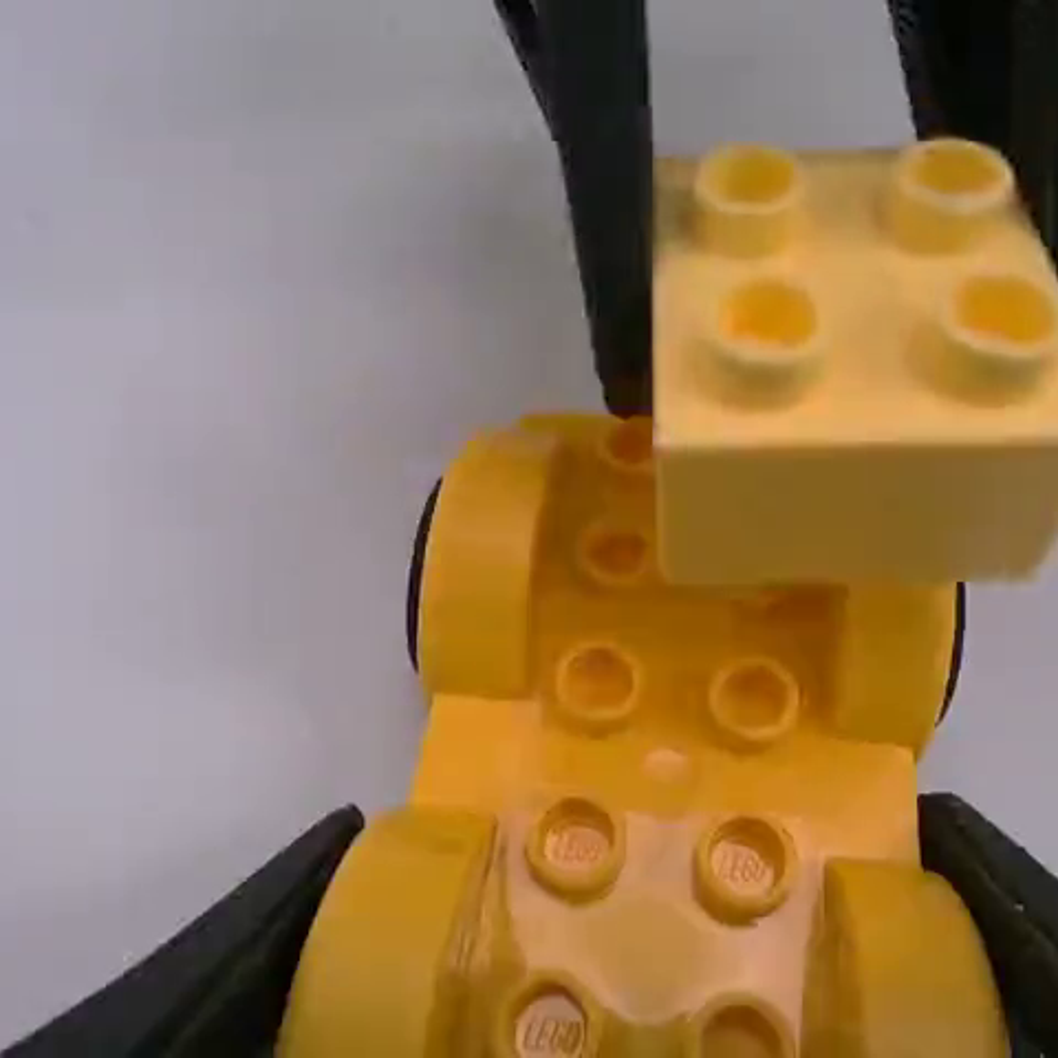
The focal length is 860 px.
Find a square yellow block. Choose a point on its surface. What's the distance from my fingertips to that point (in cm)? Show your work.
Where the fingertips would meet: pixel (640, 849), depth ≈ 9.5 cm
Square yellow block: pixel (871, 364), depth ≈ 6.3 cm
Forward = object depth − fingertip depth = 6.3 − 9.5 = -3.2 cm
Right of the fingertips ≈ 1.7 cm
Down from the fingertips ≈ -4.7 cm
Straight-line distance = √(forward² + right² + down²) = √((-3.2)² + 1.7² + (-4.7)²) = 5.9 cm
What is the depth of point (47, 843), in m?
0.102
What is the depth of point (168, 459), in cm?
13.5
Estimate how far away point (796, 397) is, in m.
0.061
